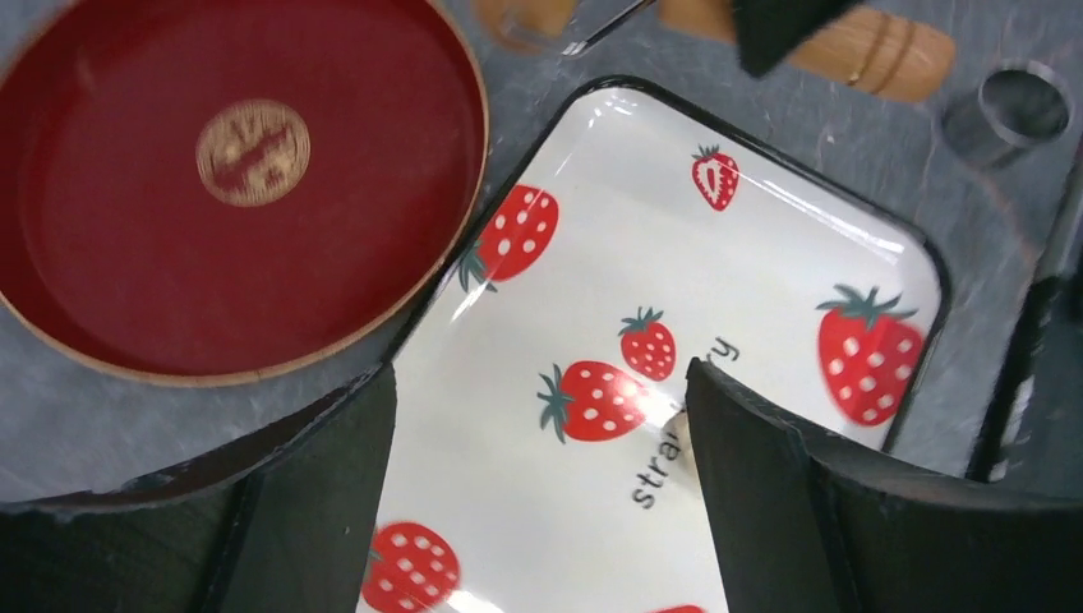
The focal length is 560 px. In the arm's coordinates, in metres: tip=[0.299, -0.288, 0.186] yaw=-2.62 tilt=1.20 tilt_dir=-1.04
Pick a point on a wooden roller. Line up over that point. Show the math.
Wooden roller: at (878, 51)
Spot straight below the gripper: (548, 435)
Error right in the picture ≈ 0.129 m
Error up in the picture ≈ 0.131 m
Picture right, in the arm's axes = (cos(yaw), sin(yaw)) = (cos(-2.62), sin(-2.62)) = (-0.867, -0.498)
Picture up, in the arm's axes = (-sin(yaw), cos(yaw)) = (0.498, -0.867)
Move = error right · picture right + error up · picture up = 0.129 · (-0.867, -0.498) + 0.131 · (0.498, -0.867) = (-0.047, -0.178) m
Goal = tip + move = (0.299, -0.288) + (-0.047, -0.178) = (0.252, -0.466) m
Length of the move = √((-0.047)² + (-0.178)²) = 0.184 m
Lined up already (within 0.02 m)? 0.184 ≥ 0.02, so no
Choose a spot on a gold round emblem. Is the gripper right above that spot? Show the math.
Gold round emblem: at (253, 146)
Spot straight below the gripper: (548, 435)
Error right in the picture ≈ -0.189 m
Error up in the picture ≈ 0.180 m
Picture right, in the arm's axes = (cos(yaw), sin(yaw)) = (cos(-2.62), sin(-2.62)) = (-0.867, -0.498)
Picture up, in the arm's axes = (-sin(yaw), cos(yaw)) = (0.498, -0.867)
Move = error right · picture right + error up · picture up = -0.189 · (-0.867, -0.498) + 0.180 · (0.498, -0.867) = (0.254, -0.062) m
Goal = tip + move = (0.299, -0.288) + (0.254, -0.062) = (0.553, -0.350) m
Length of the move = √(0.254² + (-0.062)²) = 0.261 m
Lined up (within 0.02 m)? 0.261 ≥ 0.02, so no
